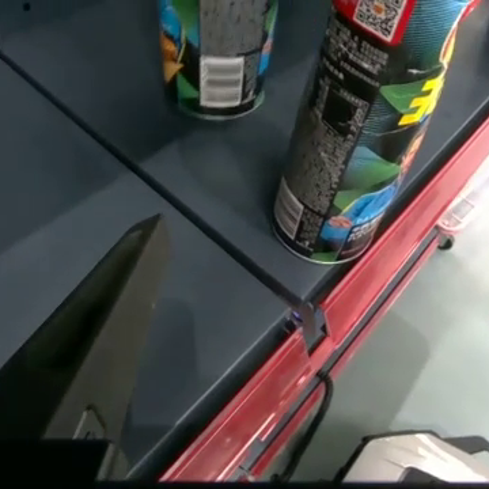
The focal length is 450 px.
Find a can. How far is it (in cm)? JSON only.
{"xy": [375, 83], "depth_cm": 16.6}
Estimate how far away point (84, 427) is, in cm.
7.8
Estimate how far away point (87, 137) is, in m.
0.292
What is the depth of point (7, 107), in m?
0.293
